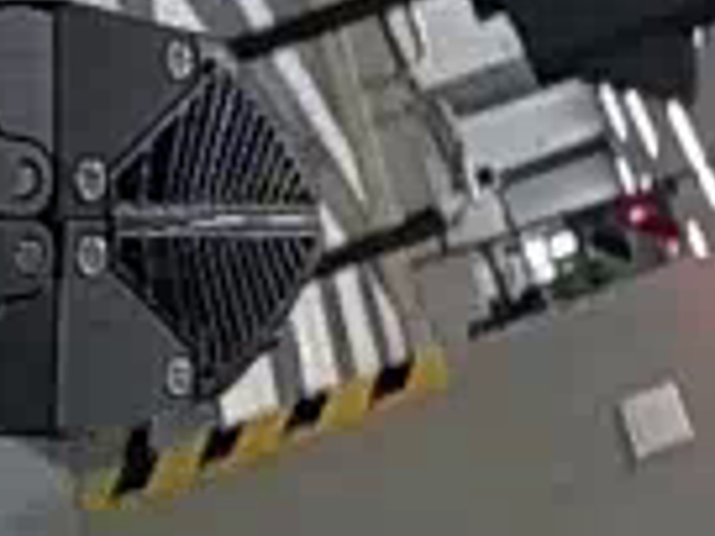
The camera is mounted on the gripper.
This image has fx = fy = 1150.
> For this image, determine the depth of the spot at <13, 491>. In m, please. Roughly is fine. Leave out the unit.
2.4
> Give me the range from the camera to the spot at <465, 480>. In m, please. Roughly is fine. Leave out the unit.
2.4
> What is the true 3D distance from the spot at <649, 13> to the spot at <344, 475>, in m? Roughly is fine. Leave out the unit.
1.1
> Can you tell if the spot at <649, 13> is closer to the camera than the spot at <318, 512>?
Yes
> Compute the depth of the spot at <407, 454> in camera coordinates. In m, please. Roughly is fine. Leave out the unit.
2.4
